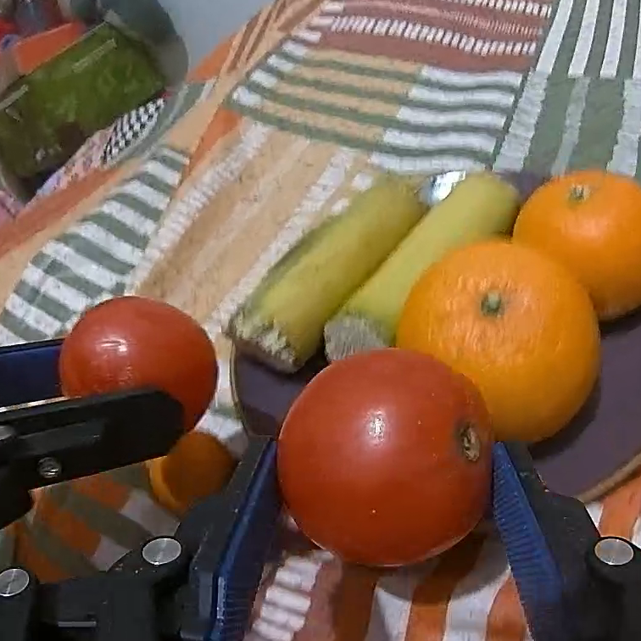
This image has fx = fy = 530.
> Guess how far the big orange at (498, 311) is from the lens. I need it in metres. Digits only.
0.149
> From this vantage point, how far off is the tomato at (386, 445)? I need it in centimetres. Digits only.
9.8
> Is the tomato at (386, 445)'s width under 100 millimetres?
Yes
